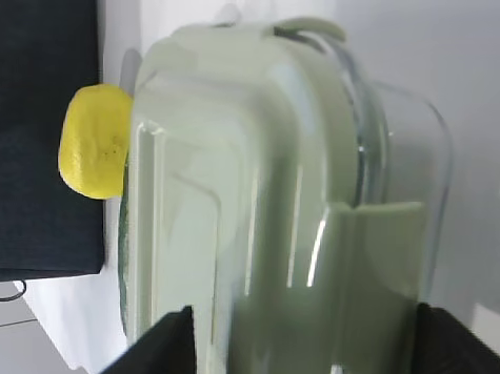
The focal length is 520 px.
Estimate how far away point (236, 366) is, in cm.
11.5
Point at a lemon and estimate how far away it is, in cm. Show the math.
Location: (96, 130)
Edge pixels: (87, 195), (102, 84)
Size in the image = √((102 − 87)² + (195 − 84)²) = 112 px
Actual size ≈ 6.6 cm
Depth = focal length × actual size ÷ size in the image = 520 × 6.6 ÷ 112 = 30.6 cm
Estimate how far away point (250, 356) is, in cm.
11.1
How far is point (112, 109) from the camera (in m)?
0.296
